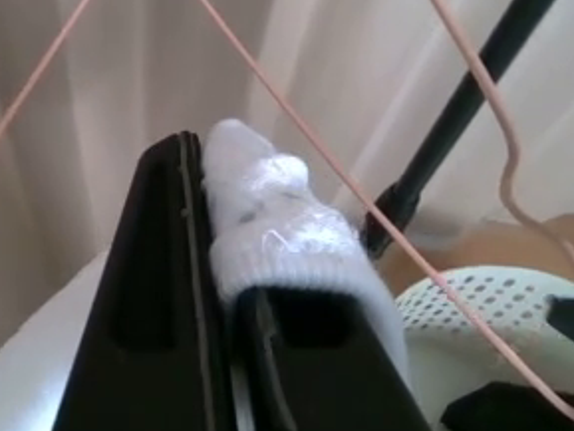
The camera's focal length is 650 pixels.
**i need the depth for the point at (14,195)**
Roughly 32.8 inches.

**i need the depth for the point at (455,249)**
Roughly 63.5 inches.

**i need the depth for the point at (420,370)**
Roughly 54.6 inches.

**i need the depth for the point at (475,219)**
Roughly 60.9 inches.

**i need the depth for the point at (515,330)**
Roughly 52.1 inches.

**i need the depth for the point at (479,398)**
Roughly 51.7 inches.

